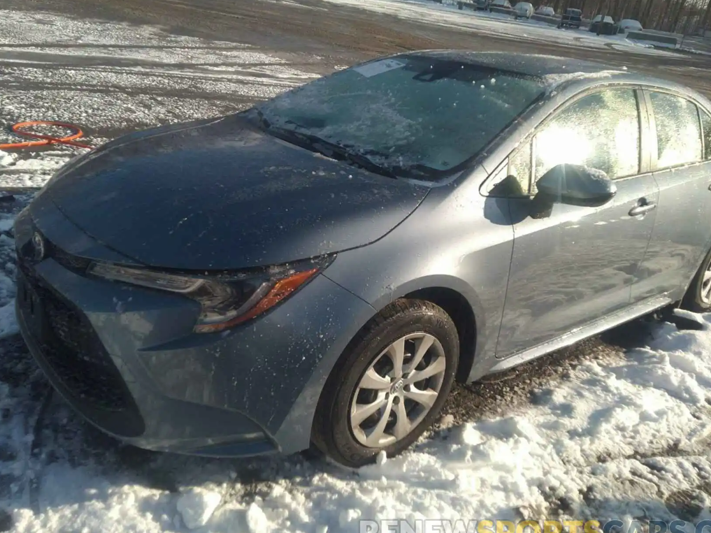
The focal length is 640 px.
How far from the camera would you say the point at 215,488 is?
2.54 metres

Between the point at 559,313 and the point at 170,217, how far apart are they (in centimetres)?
197

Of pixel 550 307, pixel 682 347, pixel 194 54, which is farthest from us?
pixel 194 54

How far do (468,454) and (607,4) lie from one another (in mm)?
73613

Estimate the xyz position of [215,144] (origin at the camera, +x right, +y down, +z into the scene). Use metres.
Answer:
(-0.68, -0.60, 3.16)

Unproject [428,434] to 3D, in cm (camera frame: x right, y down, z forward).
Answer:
(34, 79, 303)

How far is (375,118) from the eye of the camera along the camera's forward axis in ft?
10.9

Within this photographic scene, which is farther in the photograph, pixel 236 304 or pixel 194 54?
pixel 194 54

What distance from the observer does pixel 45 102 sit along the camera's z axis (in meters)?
7.46

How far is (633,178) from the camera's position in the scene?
137 inches

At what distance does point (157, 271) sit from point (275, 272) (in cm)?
41

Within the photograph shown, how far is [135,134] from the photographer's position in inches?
136

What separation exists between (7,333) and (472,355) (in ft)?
7.53

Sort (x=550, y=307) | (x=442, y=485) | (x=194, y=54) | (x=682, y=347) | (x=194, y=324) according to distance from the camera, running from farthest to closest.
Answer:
(x=194, y=54)
(x=682, y=347)
(x=550, y=307)
(x=442, y=485)
(x=194, y=324)

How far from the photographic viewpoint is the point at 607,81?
3487mm

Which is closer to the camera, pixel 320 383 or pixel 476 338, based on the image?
pixel 320 383

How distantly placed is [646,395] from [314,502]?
6.56 ft

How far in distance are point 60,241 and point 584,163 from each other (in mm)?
2439

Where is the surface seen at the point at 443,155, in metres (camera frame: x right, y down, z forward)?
(0.41, -0.51, 2.96)

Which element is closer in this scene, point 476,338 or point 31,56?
point 476,338

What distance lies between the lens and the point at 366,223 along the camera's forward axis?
2.50 meters

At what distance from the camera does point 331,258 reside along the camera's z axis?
7.80 ft

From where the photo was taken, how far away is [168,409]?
228cm
